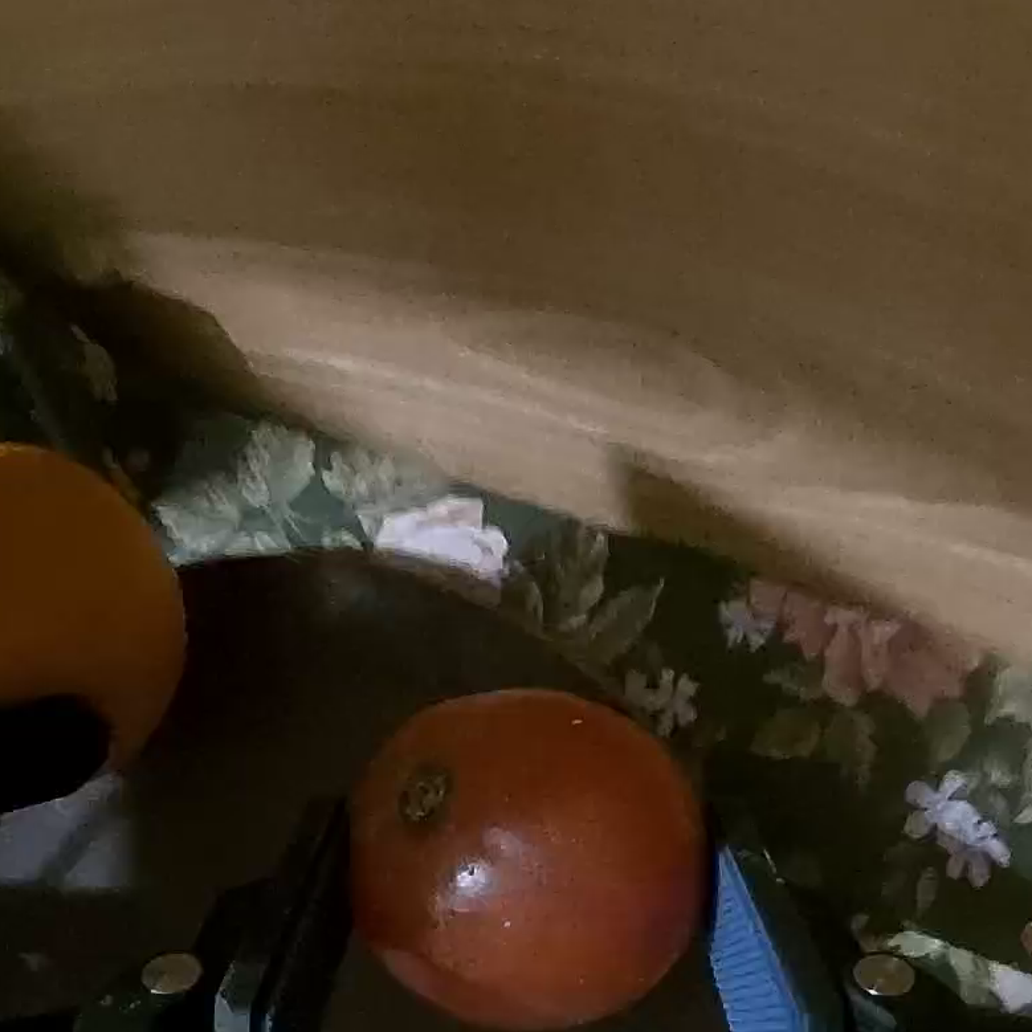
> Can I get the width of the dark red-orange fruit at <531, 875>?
4.5 centimetres.
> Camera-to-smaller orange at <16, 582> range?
11.2 centimetres.
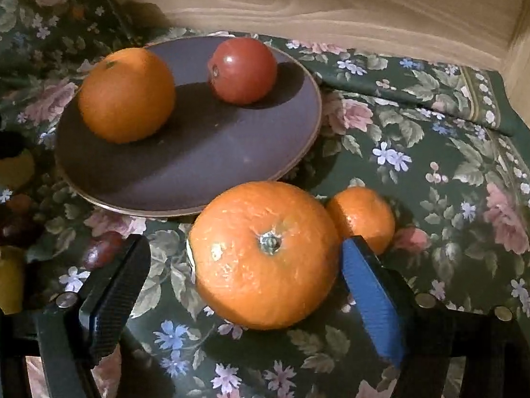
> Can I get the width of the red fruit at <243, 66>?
4.6 centimetres.
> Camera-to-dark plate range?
19.1 centimetres.
